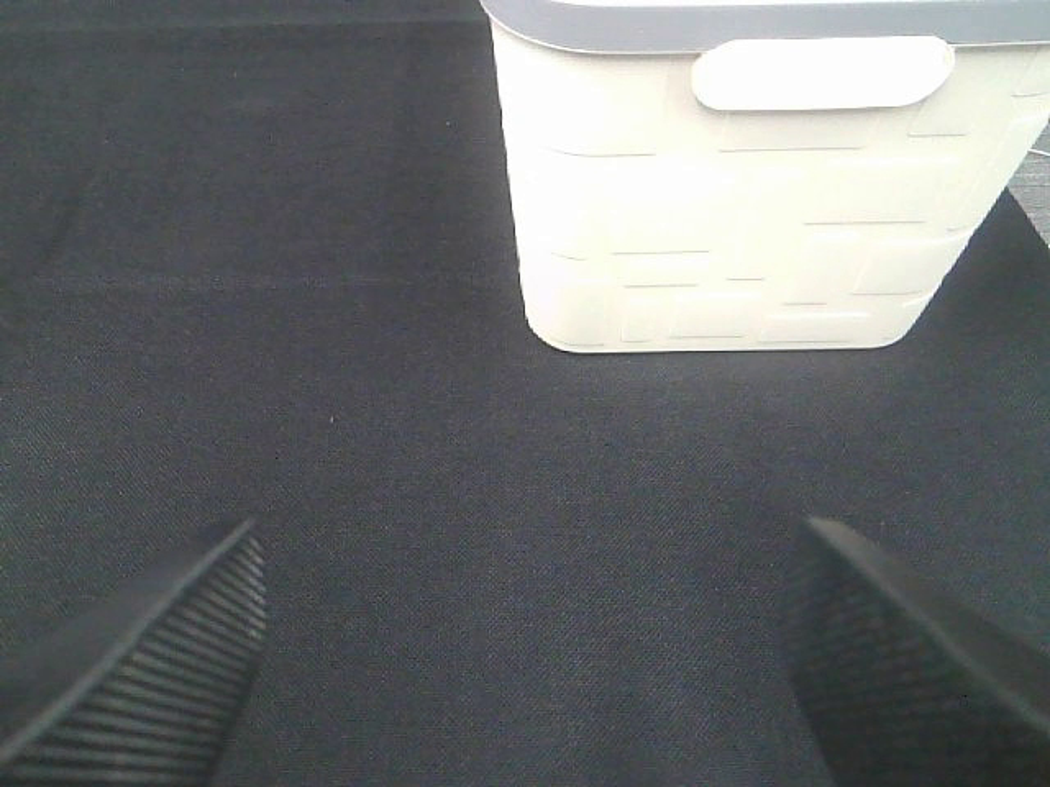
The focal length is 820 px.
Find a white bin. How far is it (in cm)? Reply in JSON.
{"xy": [737, 197], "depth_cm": 35.4}
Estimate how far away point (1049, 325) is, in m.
0.478
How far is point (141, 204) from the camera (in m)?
0.536
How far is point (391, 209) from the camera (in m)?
0.536
